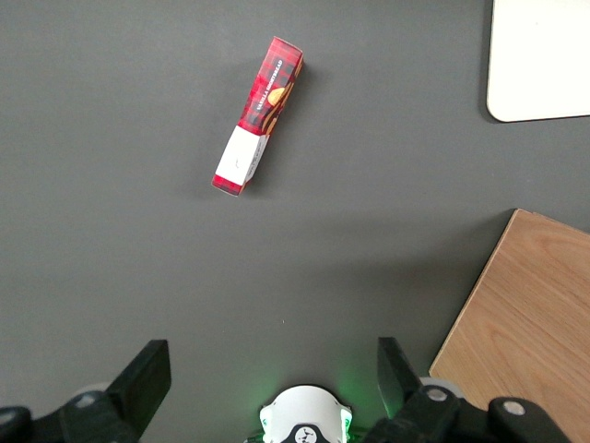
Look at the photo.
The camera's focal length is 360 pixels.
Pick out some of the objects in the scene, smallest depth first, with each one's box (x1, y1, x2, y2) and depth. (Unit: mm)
red plaid cookie box: [212, 37, 303, 196], 464 mm
brown wooden board: [431, 210, 590, 443], 510 mm
white laptop: [488, 0, 590, 122], 533 mm

